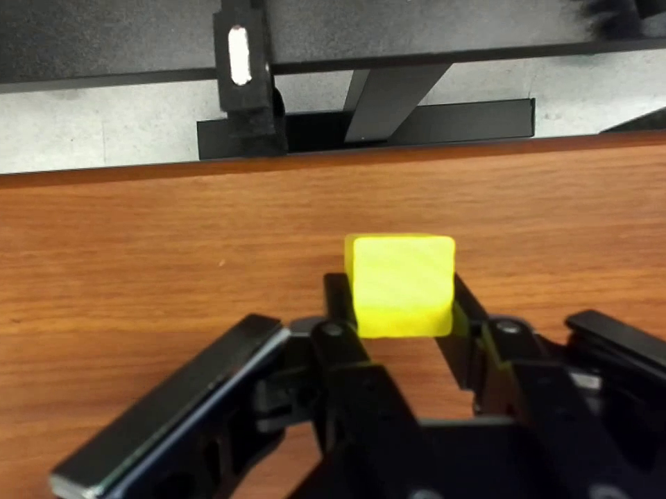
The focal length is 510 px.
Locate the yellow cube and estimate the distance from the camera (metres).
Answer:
(404,281), 0.158 metres

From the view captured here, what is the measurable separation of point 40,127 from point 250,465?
3.507 ft

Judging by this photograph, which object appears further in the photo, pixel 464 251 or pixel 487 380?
pixel 464 251

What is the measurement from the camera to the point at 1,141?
38.73 inches

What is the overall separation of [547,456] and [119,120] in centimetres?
104.6

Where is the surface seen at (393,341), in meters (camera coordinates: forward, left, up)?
(0.225, -0.027, -0.040)

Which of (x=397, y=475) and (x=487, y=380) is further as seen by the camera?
(x=487, y=380)

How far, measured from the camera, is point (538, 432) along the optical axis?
8.7cm

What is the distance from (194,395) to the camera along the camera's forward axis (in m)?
0.099

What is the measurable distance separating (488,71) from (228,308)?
2.929ft

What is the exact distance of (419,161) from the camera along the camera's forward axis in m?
0.216

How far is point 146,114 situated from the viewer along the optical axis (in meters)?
0.981

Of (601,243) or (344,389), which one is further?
(601,243)

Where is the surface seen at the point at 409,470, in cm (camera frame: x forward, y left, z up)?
(7.4, -1.1, -3.2)

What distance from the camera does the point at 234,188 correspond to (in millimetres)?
213

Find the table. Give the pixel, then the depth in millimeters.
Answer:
(76,277), 214 millimeters

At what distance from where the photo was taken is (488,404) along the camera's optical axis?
12.5 centimetres

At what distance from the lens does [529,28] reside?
0.215 m

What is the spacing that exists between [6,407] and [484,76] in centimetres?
94.6
